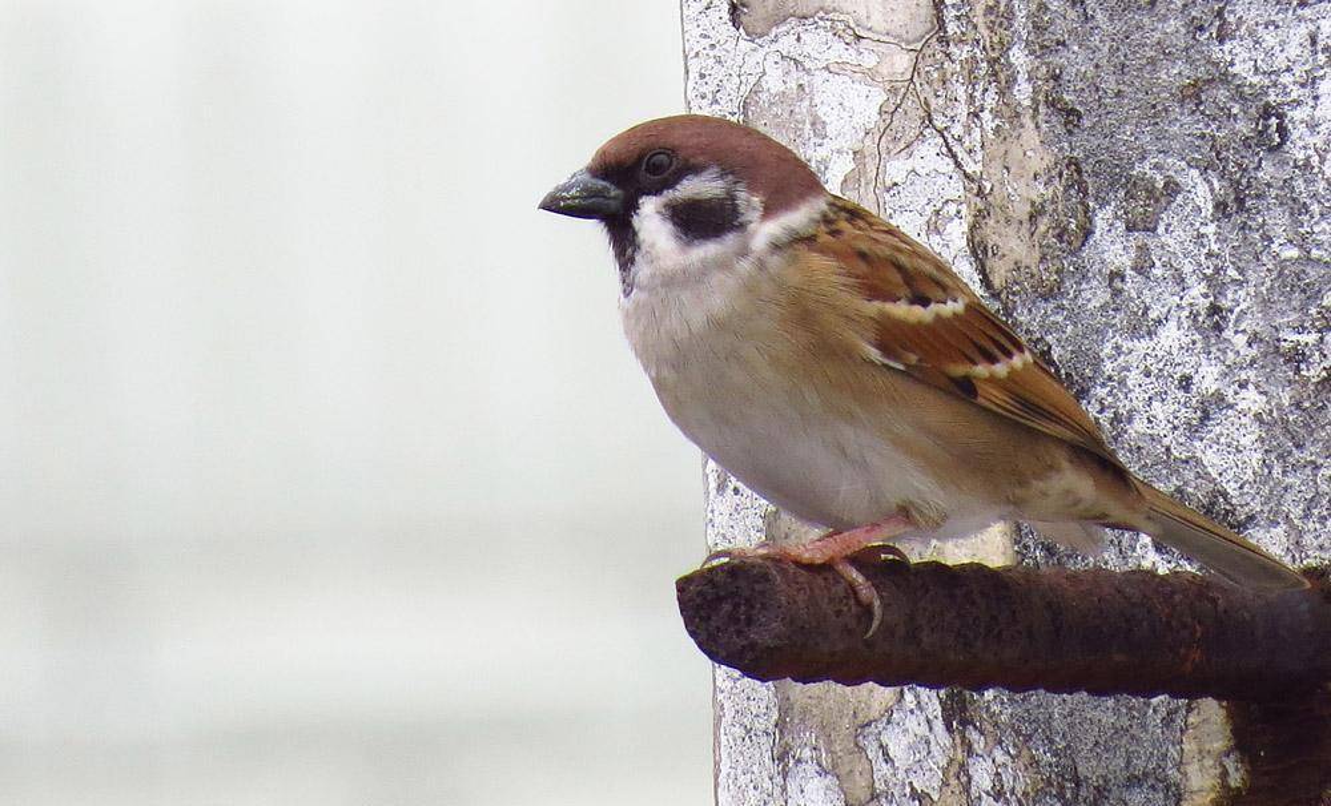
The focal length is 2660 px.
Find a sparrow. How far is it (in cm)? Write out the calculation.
Location: (853, 365)
Edges: (576, 173), (1279, 588)
Size in the image = √((1279 − 576)² + (588 − 173)²) = 816 px
True size ≈ 13.3 cm
Distance = focal length × true size / size in the image = 2660 × 13.3 / 816 = 43.4 cm
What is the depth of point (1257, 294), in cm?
41.1
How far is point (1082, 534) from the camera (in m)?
0.429
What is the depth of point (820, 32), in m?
0.451
